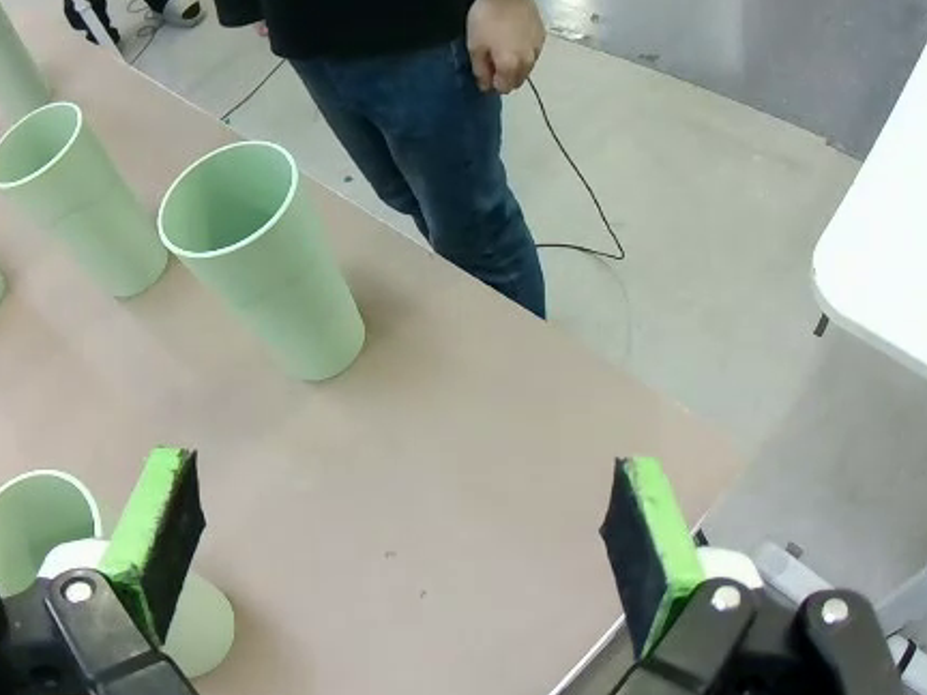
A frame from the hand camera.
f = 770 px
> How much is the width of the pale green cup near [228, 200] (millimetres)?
Around 71mm across.
